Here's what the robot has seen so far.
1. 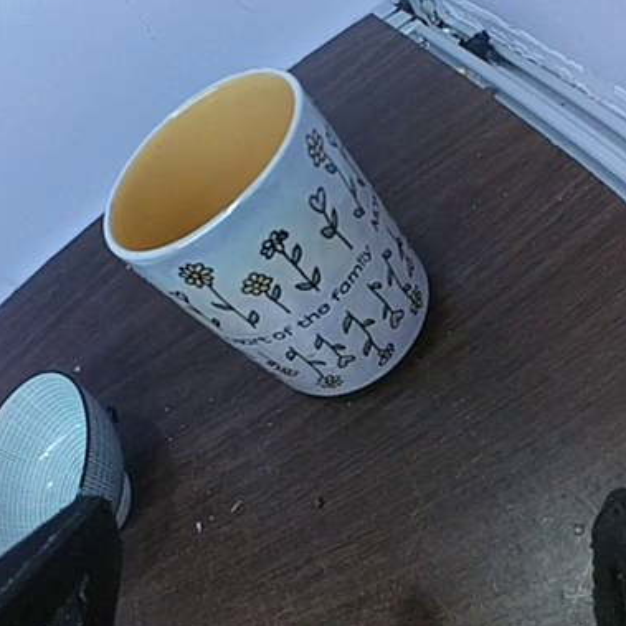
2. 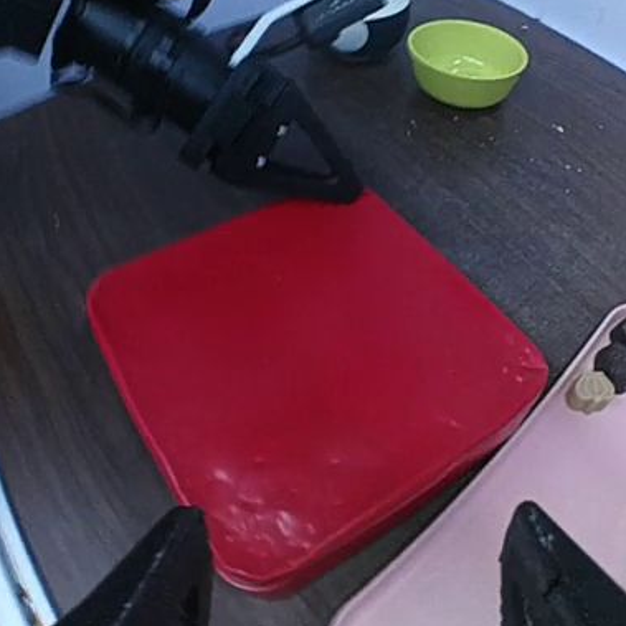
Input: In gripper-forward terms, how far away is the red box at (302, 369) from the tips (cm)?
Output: Measured along the approach axis, the fingertips are short of the red box at (302, 369) by 14.5 cm.
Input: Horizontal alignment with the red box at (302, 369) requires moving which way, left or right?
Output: The side of the gripper that the red box at (302, 369) is on is the left.
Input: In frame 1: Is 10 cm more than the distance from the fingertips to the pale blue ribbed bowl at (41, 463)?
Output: no
